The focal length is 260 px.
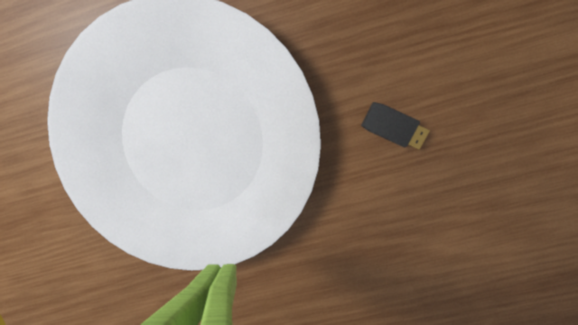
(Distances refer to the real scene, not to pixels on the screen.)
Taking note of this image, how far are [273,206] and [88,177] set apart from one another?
0.427ft

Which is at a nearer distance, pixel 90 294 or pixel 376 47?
pixel 376 47

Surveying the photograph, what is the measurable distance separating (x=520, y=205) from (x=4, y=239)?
39.5 centimetres

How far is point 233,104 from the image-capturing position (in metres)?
0.180

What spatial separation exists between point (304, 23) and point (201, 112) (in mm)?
91

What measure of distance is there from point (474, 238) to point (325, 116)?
14.2 centimetres

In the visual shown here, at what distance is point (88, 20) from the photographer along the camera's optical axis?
0.585ft

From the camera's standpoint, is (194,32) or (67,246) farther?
(67,246)

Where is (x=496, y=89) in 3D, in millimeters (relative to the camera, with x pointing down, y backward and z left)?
(-48, -175, -137)

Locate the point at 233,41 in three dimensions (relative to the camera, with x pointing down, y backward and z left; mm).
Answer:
(-75, -163, 34)

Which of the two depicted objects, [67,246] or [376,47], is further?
[67,246]

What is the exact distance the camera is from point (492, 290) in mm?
201

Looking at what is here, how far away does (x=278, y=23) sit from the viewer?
0.569 feet

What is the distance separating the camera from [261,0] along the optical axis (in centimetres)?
17.1

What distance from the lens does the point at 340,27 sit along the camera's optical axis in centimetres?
17.2

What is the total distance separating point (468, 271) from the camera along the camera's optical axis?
0.199 meters

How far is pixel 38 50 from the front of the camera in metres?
0.183
